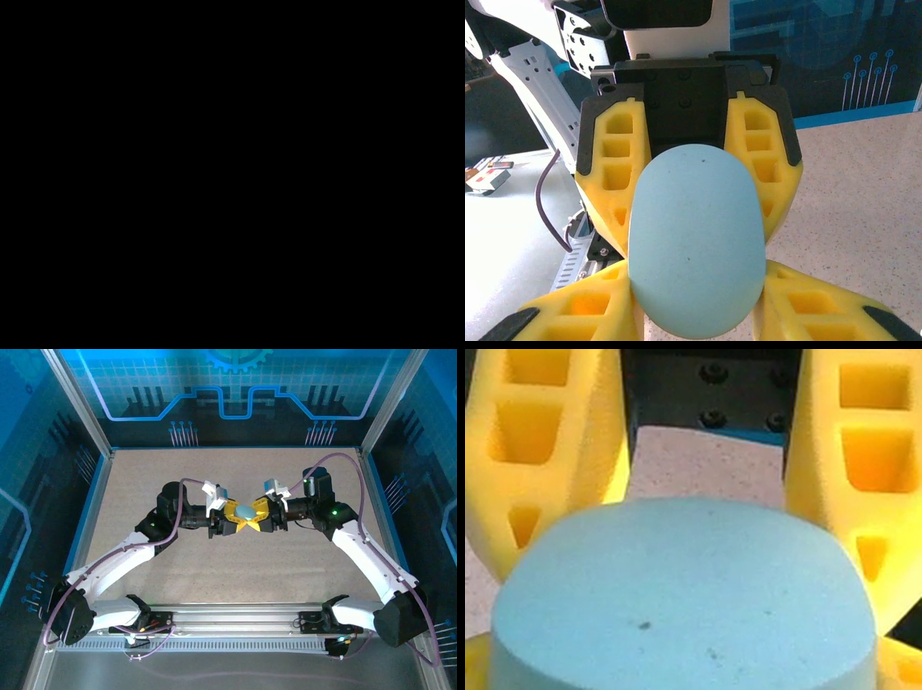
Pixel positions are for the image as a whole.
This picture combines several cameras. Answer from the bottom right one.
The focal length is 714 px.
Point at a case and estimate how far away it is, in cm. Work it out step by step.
Pixel: (683, 641)
Endpoints: (487, 678), (877, 678)
Span in the image = 877 - 487 = 390 px
Physical span: about 3.5 cm
Depth = focal length * physical span / span in the image = 714 * 3.5 / 390 = 6.4 cm
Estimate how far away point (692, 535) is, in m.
0.08
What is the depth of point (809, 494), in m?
0.10
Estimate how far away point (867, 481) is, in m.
0.11
